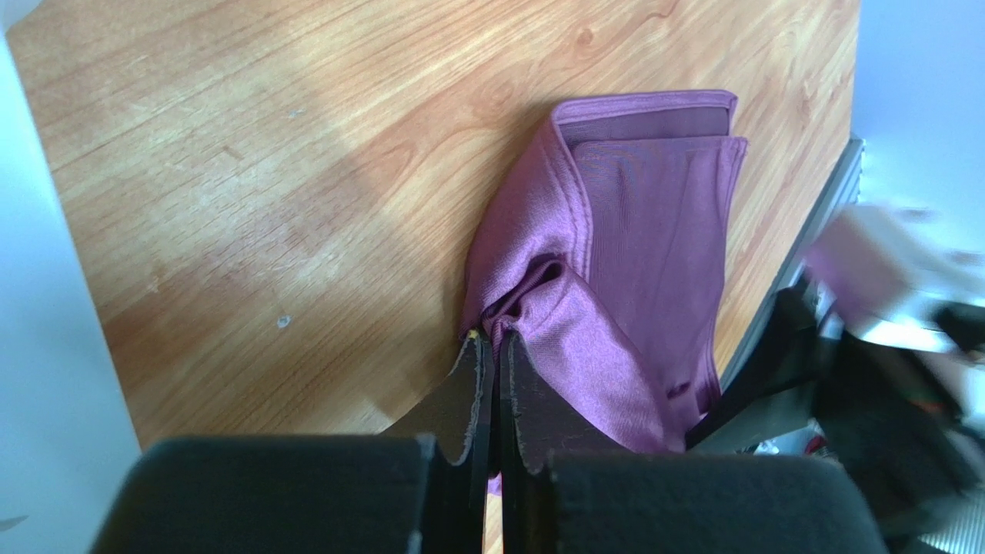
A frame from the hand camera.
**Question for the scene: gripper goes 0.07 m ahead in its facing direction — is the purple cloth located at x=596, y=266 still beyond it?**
no

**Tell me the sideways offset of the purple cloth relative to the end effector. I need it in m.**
0.037 right

